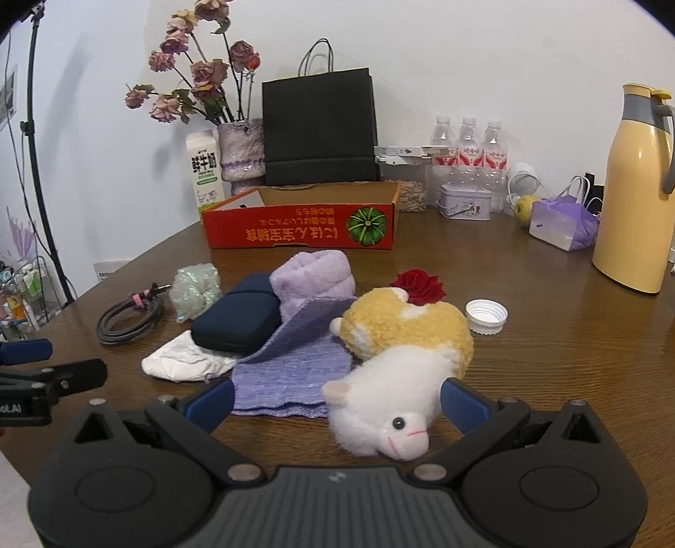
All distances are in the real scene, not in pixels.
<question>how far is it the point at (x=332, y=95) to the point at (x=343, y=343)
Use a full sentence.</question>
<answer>The vector from the point at (x=332, y=95) to the point at (x=343, y=343) has a length of 55.7 centimetres.</answer>
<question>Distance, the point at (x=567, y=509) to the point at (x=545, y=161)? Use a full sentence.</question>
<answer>distance from the point at (x=567, y=509) to the point at (x=545, y=161) is roughly 84.2 centimetres</answer>
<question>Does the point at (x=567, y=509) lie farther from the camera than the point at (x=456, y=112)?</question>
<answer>Nope.</answer>
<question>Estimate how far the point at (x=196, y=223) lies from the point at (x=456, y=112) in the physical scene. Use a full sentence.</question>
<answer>The direct distance between the point at (x=456, y=112) and the point at (x=196, y=223) works out to 69.7 centimetres.</answer>
